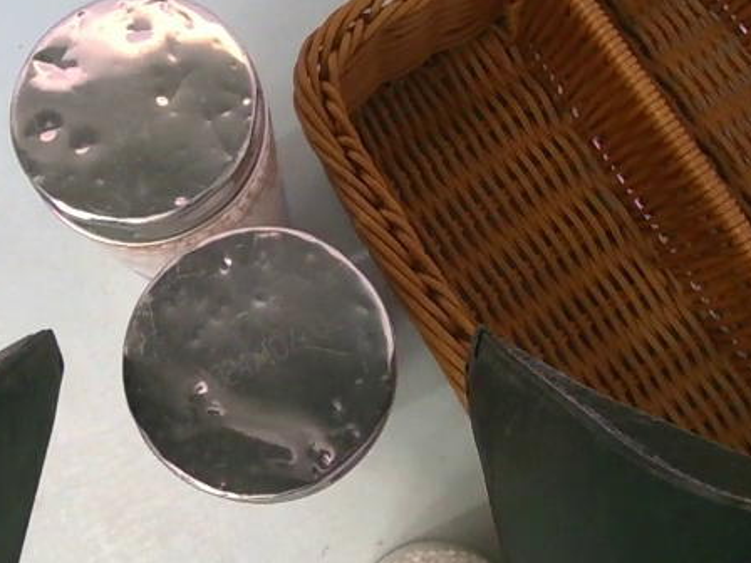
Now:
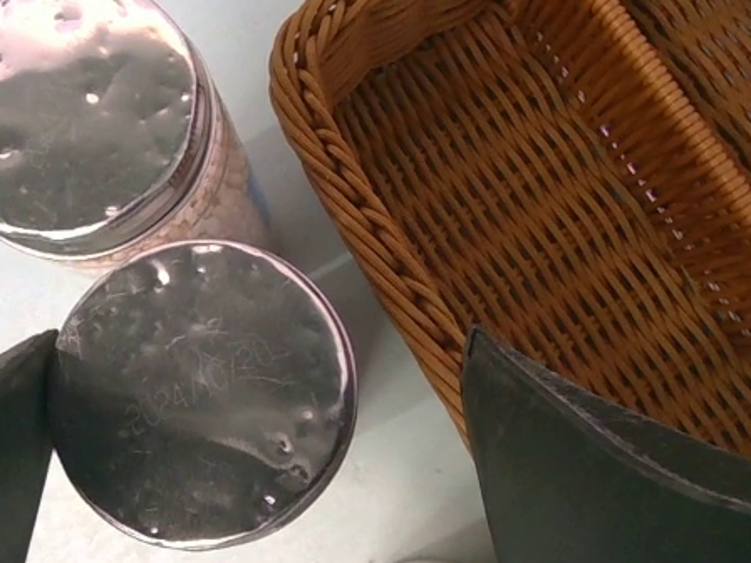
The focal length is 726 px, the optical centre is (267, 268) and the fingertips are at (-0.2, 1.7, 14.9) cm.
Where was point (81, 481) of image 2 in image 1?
[156, 441]
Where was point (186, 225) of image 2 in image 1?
[231, 219]
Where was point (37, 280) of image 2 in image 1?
[63, 273]
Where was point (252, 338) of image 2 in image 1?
[309, 313]
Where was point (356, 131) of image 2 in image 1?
[367, 140]
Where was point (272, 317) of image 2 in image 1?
[327, 295]
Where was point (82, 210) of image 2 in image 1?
[154, 200]
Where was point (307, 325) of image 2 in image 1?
[358, 303]
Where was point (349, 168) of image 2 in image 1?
[368, 172]
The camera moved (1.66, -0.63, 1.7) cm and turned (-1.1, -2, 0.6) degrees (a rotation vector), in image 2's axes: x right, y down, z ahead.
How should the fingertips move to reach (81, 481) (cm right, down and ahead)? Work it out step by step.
In image 1: (156, 441)
Lens distortion: small
With the camera's turn undone = (156, 441) rotated by (1.1, 2, -0.6) degrees = (184, 427)
Shift in x = 184 - 81 = 103 px
Pixels from centre = 184 - 267 = -83 px
Depth = (focal length · move right - pixels from centre · move ahead) / shift = (726 · 1.66 - (-83) · 1.7) / 103 = (1205.16 - (-141.1)) / 103 = 1346.26 / 103 = 13.1 cm
Right of the camera = (x - centre x) · depth / focal length = (81 - 267) · 13.1 / 726 = -3.4 cm
Down from the camera = (y - centre y) · depth / focal length = (481 - 268) · 13.1 / 726 = 3.8 cm
From the fingertips = (right, down, depth) - fingertips = (-3.4, 3.8, 13.1) - (-0.2, 1.7, 14.9) = (-3.2, 2.1, -1.8) cm
Would the fingertips close on that exact spot? maybe
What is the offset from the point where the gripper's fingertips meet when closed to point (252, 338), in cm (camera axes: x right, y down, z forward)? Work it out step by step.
In image 1: (309, 313)
Lens distortion: small
With the camera's turn undone = (309, 313) rotated by (1.1, 2, -0.6) degrees = (335, 299)
Shift in x = 335 - 252 = 83 px
Pixels from centre = 335 - 267 = 68 px
Depth = (focal length · move right - pixels from centre · move ahead) / shift = (726 · 1.66 - 68 · 1.7) / 83 = (1205.16 - 115.6) / 83 = 1089.56 / 83 = 13.1 cm
Right of the camera = (x - centre x) · depth / focal length = (252 - 267) · 13.1 / 726 = -0.3 cm
Down from the camera = (y - centre y) · depth / focal length = (338 - 268) · 13.1 / 726 = 1.3 cm
From the fingertips = (right, down, depth) - fingertips = (-0.3, 1.3, 13.1) - (-0.2, 1.7, 14.9) = (-0.1, -0.4, -1.8) cm
Would the fingertips close on that exact spot? maybe
